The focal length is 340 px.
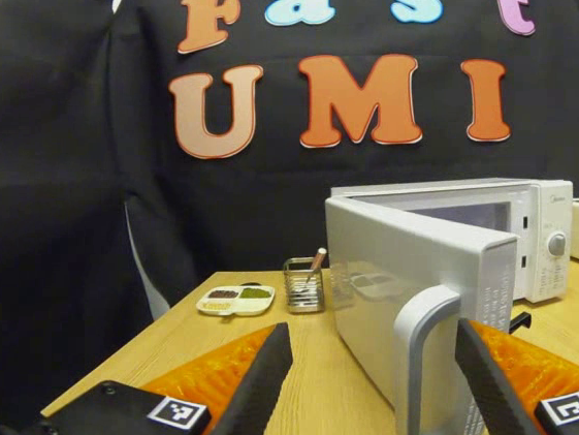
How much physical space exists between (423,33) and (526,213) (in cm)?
80.7

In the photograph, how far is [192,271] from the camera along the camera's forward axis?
1.161 metres

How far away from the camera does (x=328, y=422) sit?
1.022 feet

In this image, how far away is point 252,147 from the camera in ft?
3.276

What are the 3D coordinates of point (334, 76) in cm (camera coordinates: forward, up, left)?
(92.5, 48.9, -12.5)

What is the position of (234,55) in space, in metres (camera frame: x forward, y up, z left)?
(0.959, 0.588, 0.207)

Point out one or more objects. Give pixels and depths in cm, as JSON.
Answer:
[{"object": "door handle", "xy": [406, 366], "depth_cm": 17.1}]

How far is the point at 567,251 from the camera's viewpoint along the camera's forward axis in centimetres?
43.4

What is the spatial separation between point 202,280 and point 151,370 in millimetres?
758

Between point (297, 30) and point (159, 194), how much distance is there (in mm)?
780

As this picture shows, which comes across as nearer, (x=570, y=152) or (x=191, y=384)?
(x=191, y=384)

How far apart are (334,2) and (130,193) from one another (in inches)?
40.16

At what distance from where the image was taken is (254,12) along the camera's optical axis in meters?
0.937

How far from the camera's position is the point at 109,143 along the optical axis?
983 mm

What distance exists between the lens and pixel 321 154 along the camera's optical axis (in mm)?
974

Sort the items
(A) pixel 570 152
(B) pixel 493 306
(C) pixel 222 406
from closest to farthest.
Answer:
(C) pixel 222 406 → (B) pixel 493 306 → (A) pixel 570 152

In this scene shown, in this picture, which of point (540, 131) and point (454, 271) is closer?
point (454, 271)

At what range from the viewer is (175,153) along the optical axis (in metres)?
1.042
